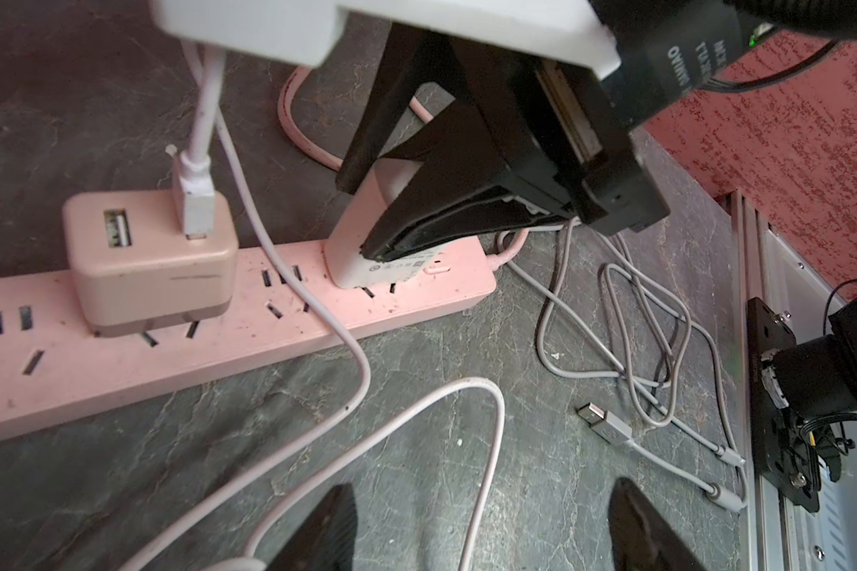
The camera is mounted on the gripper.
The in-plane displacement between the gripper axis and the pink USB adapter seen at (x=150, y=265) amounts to 9.4 cm left and 3.3 cm up.
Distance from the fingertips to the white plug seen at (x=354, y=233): 11.0 cm.
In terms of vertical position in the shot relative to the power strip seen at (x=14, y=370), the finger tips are further down.
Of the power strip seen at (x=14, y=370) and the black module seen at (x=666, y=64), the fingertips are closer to the black module.
